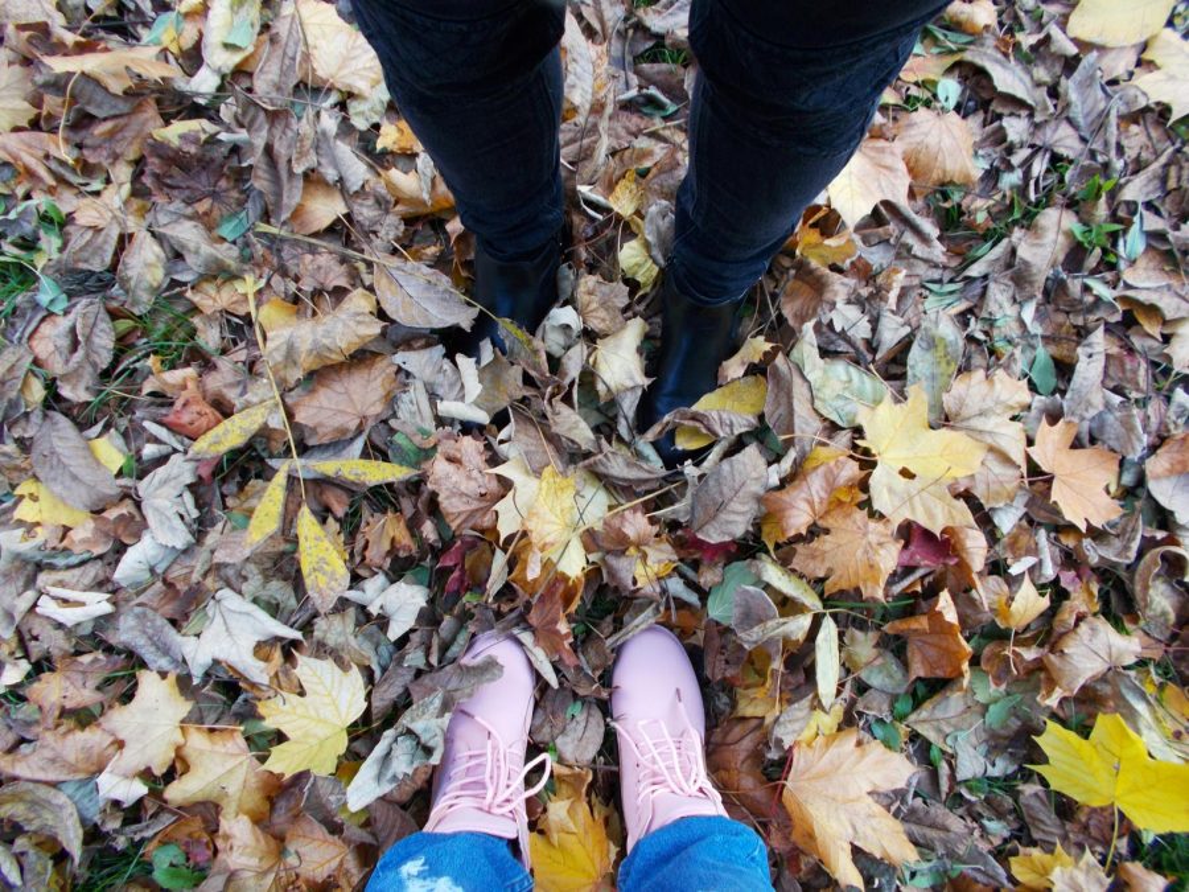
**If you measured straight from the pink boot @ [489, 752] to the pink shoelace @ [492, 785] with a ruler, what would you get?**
33 mm or so.

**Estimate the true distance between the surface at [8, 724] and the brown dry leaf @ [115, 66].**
I get 761 mm.

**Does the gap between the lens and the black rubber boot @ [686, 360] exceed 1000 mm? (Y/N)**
N

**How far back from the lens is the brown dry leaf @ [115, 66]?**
Estimated at 966 mm.

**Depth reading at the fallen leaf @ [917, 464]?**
Close to 834 mm.

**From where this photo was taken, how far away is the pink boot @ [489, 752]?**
852 mm from the camera.

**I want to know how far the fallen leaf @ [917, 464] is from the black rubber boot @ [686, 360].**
Around 262 mm.

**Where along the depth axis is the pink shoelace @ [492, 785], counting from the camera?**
Close to 836 mm.

